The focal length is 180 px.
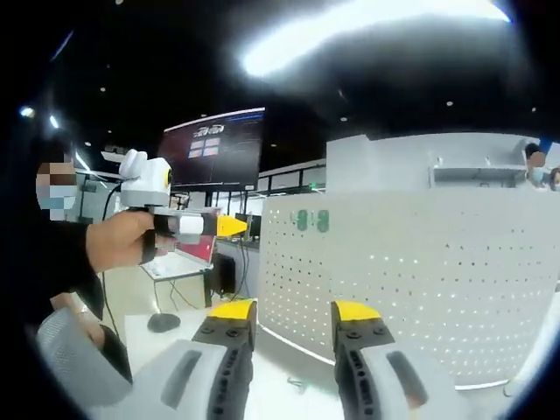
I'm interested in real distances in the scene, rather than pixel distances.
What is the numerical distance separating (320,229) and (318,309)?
167 millimetres

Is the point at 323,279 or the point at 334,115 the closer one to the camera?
the point at 323,279

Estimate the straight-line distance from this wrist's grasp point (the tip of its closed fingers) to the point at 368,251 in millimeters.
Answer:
204

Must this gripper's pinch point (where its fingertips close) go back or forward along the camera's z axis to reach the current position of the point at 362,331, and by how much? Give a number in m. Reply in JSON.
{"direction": "back", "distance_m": 0.057}

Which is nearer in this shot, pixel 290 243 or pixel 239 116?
pixel 290 243

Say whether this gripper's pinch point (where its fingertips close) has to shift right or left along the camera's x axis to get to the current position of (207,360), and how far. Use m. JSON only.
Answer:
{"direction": "left", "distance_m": 0.043}

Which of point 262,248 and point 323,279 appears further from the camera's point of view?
point 262,248

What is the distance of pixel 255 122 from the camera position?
66.2 centimetres

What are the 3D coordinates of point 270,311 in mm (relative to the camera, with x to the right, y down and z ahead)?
(-53, 251, 436)

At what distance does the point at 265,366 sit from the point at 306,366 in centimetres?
8.8

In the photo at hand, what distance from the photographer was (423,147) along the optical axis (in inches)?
84.27

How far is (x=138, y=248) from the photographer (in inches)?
7.12

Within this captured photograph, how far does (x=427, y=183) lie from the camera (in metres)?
2.106

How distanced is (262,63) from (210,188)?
1.858 meters

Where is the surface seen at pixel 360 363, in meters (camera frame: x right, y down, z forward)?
(0.025, 0.055, 0.048)

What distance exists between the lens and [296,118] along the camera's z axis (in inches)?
106.37

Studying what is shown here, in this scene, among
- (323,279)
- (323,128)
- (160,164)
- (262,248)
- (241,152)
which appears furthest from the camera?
(323,128)

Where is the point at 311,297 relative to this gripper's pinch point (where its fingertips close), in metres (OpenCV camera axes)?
(0.030, 0.117, 0.232)

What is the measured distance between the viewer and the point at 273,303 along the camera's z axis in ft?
1.425

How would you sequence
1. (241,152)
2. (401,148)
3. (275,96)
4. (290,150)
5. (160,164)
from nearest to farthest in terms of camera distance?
(160,164) < (241,152) < (275,96) < (401,148) < (290,150)

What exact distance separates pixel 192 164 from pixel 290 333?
72.9cm

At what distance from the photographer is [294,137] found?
3.264 meters

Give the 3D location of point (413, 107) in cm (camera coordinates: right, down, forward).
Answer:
(169.3, -149.5, 182.5)

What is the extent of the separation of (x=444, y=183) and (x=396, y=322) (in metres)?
2.508

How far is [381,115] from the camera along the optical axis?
7.349ft

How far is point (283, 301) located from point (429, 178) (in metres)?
2.709

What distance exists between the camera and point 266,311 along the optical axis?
44.8 centimetres
